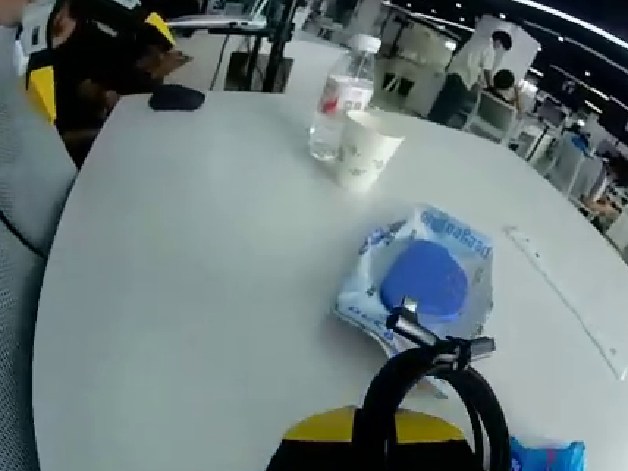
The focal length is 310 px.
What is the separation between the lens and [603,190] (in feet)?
5.063

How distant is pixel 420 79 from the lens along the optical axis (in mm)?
4148

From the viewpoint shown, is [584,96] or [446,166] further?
[584,96]

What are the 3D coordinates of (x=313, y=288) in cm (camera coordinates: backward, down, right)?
(-24.1, 4.1, -0.1)

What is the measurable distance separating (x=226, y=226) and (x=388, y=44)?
5753 millimetres

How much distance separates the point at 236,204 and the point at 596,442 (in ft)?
1.433

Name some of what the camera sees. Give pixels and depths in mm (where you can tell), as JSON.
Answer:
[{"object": "paper cup", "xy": [369, 150], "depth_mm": 329}, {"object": "blue-and-white packet", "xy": [474, 266], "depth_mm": 290}, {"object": "looped black cable", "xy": [418, 377]}, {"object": "long pale ruler", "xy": [568, 305], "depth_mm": 313}, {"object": "white table", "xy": [178, 325], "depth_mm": 188}, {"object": "small blue pack", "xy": [548, 470], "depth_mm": 117}]

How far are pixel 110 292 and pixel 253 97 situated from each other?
480mm

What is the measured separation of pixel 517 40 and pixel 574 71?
1130mm

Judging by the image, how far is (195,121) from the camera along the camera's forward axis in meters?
0.431

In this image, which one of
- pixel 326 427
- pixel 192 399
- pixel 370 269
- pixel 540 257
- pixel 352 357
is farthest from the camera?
pixel 540 257

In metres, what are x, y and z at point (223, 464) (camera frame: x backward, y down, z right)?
(-0.128, 0.117, -0.055)

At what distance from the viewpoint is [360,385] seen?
18.4cm

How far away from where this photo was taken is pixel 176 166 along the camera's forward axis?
12.94 inches

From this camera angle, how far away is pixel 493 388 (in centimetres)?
19.7

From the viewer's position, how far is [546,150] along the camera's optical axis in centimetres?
302.0

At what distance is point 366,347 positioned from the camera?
208 mm

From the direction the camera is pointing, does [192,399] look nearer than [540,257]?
Yes
